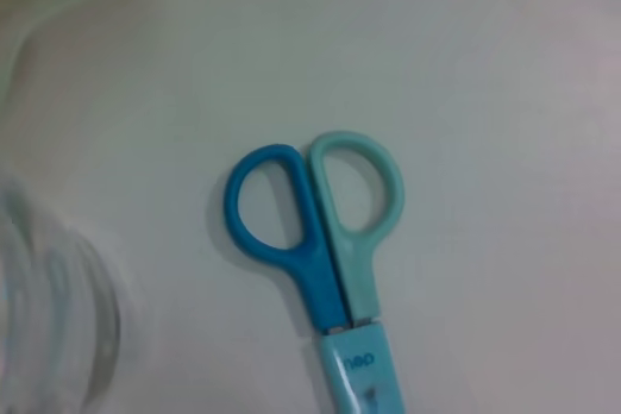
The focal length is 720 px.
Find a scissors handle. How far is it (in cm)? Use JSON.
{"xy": [307, 262], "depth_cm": 20.5}
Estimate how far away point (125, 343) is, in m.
0.203
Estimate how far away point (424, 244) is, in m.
0.215
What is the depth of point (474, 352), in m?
0.208
